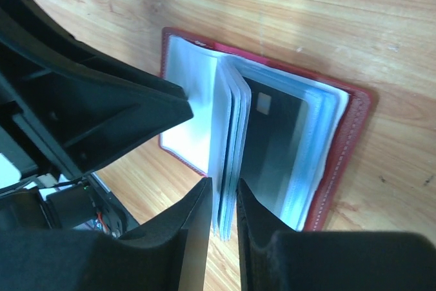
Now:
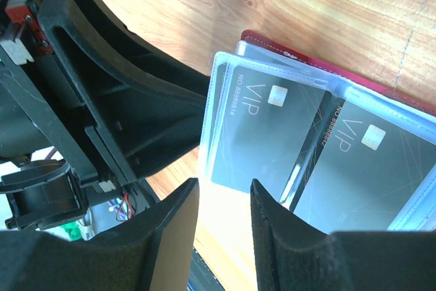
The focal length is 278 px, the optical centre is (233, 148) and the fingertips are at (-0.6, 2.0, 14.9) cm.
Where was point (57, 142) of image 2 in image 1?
out of view
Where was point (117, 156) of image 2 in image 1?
[53, 146]
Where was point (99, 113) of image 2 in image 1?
[21, 98]
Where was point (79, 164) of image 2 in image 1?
[17, 159]
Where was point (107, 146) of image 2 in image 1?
[39, 135]
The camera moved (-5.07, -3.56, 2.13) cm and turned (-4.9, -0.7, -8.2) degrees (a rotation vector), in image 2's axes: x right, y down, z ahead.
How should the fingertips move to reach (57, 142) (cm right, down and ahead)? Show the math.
Match in image 1: out of view, so can't triangulate
Depth ~ 13.2 cm
Right of the camera = (x - centre x) * depth / focal length = (57 - 233) * 13.2 / 278 = -8.4 cm
Down from the camera = (y - centre y) * depth / focal length = (142 - 148) * 13.2 / 278 = -0.3 cm
From the fingertips = (right, down, depth) - fingertips = (-8.4, -0.3, 13.2) - (-0.6, 2.0, 14.9) = (-7.8, -2.3, -1.7) cm
Would the fingertips close on that exact spot? no
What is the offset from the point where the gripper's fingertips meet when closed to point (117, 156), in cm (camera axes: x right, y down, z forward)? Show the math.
Match in image 1: (53, 146)
Lens distortion: small
With the camera's turn undone = (53, 146) rotated by (4.9, 0.7, 8.2) degrees = (60, 97)
Parallax in y = 97 - 156 = -59 px
Pixels from centre = 97 - 148 = -51 px
Depth = (focal length * move down - pixels from centre * move ahead) / parallax = (278 * (-3.56) - (-51) * 2.13) / (-59) = (-989.68 - (-108.63)) / (-59) = -881.05 / (-59) = 14.9 cm
Right of the camera = (x - centre x) * depth / focal length = (117 - 233) * 14.9 / 278 = -6.2 cm
Down from the camera = (y - centre y) * depth / focal length = (156 - 148) * 14.9 / 278 = 0.4 cm
From the fingertips = (right, down, depth) - fingertips = (-6.2, 0.4, 14.9) - (-0.6, 2.0, 14.9) = (-5.6, -1.6, 0.0) cm
Would the fingertips close on that exact spot? no
